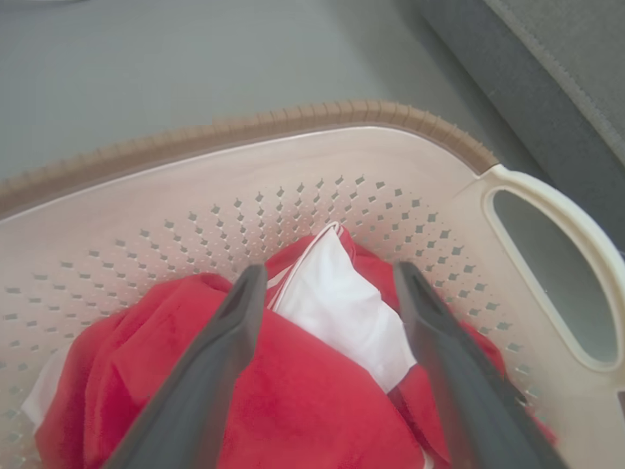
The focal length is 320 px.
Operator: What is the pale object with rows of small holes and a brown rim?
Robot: a laundry basket
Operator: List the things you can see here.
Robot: basket, red and white cloth, gripper fingers, grey floor, grey furniture
Operator: What's the camera depth reading for point (219, 64)? Measure in centimetres. No need to be exact.
Robot: 35 centimetres
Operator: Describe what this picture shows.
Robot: A gripper's two fingers reach over red and white fabric inside a pale perforated basket, which sits on a grey floor beside a grey piece of furniture.
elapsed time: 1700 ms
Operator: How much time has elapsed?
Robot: 1700 ms
